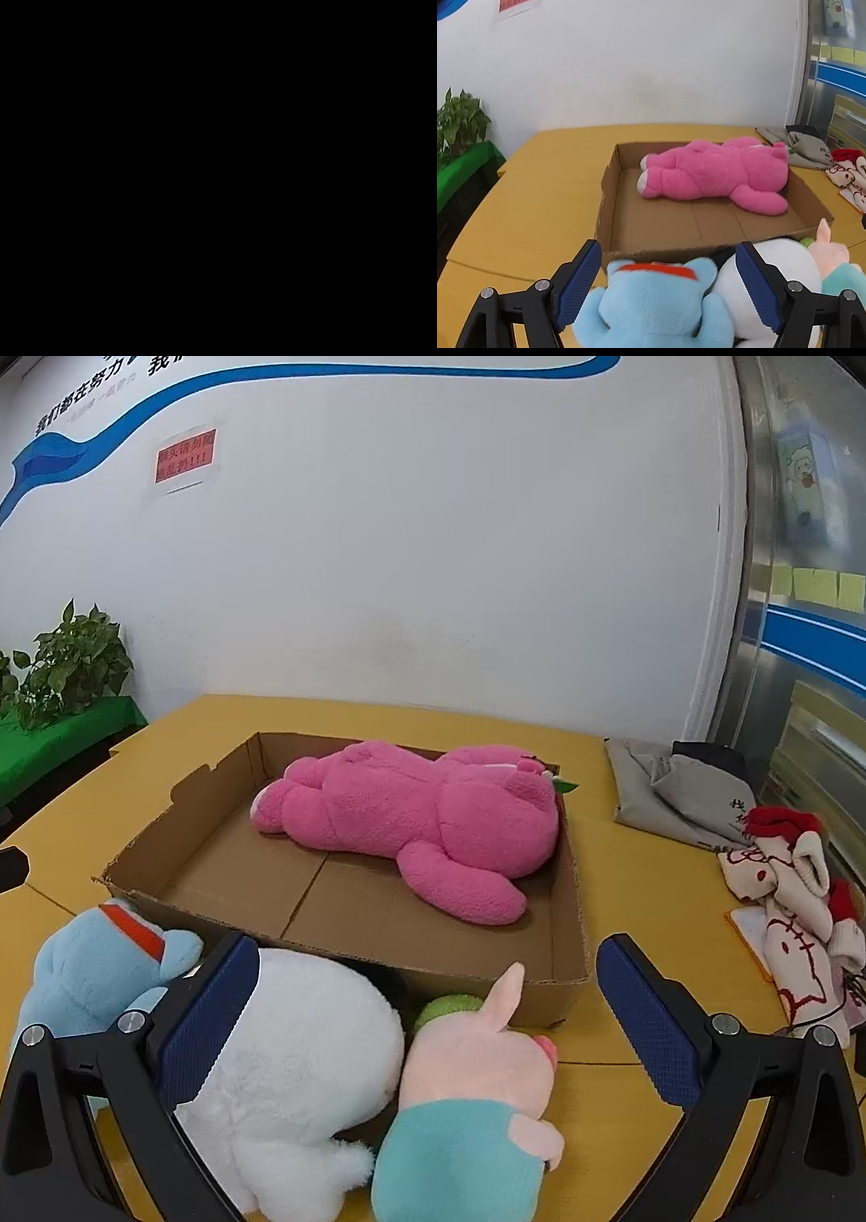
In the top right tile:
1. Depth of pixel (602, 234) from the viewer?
Estimated at 307 mm.
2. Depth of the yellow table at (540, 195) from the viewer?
Estimated at 487 mm.
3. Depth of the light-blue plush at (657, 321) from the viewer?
Estimated at 155 mm.
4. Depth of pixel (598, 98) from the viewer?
Estimated at 910 mm.
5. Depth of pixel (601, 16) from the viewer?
Estimated at 710 mm.
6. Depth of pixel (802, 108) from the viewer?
Estimated at 879 mm.
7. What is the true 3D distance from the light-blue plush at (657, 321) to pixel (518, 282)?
I'd say 269 mm.
